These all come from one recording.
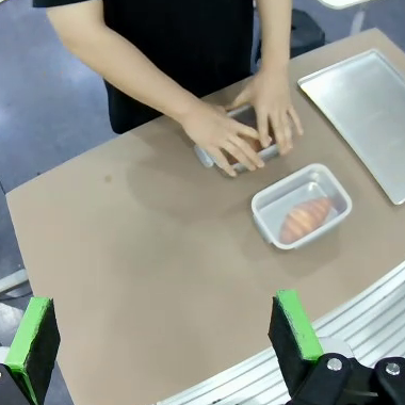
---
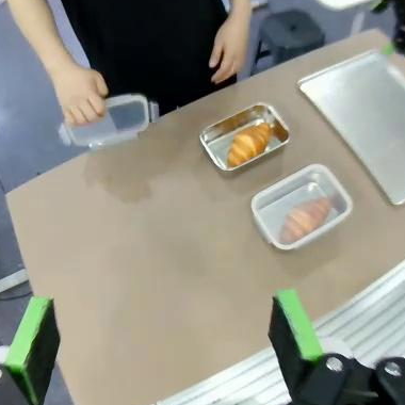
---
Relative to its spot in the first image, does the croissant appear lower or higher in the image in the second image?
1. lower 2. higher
2. higher
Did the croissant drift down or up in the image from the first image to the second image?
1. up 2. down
1. up
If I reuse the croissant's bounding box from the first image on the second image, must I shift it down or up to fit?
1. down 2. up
2. up
